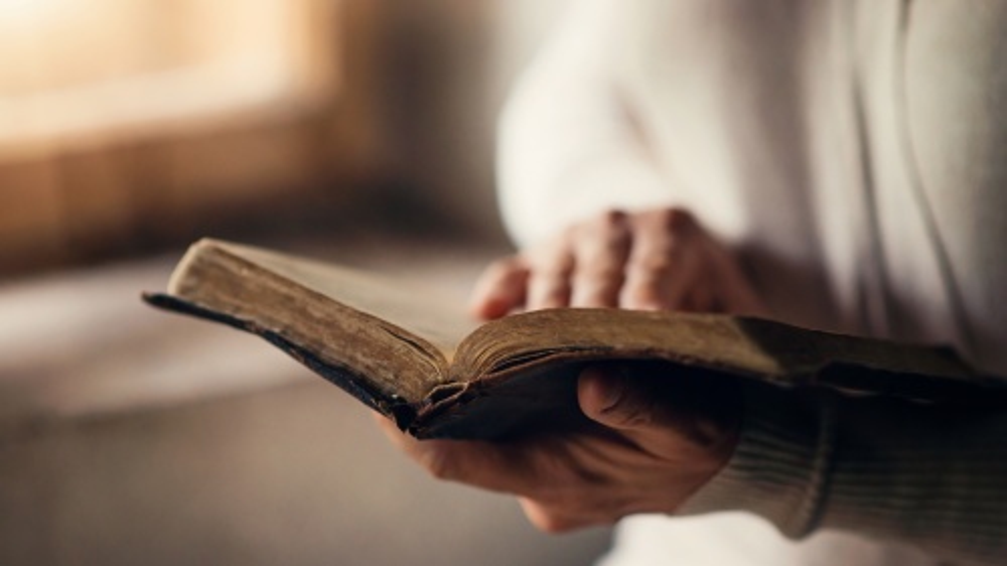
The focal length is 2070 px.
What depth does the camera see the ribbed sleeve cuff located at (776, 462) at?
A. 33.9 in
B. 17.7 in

A

